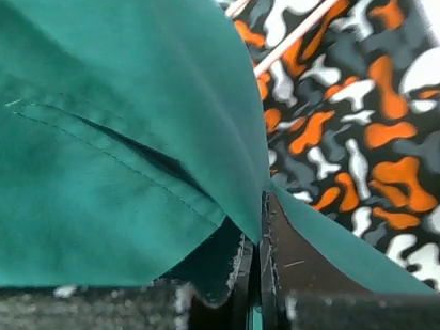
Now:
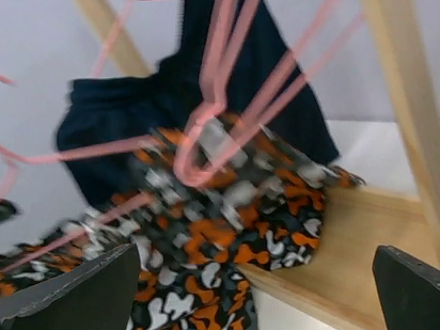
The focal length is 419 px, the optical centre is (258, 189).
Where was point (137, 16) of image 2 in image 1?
out of view
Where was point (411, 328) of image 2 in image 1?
on the gripper
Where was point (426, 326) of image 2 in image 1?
on the gripper
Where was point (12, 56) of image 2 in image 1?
out of view
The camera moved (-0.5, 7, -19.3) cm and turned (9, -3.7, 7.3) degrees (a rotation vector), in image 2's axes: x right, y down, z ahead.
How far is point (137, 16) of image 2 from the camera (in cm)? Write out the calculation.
Match in image 1: out of view, so can't triangulate
Depth by eye ≈ 91.2 cm
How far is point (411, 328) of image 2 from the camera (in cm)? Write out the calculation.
Match in image 1: it moves with the camera, so can't triangulate
Depth by eye ≈ 11.4 cm
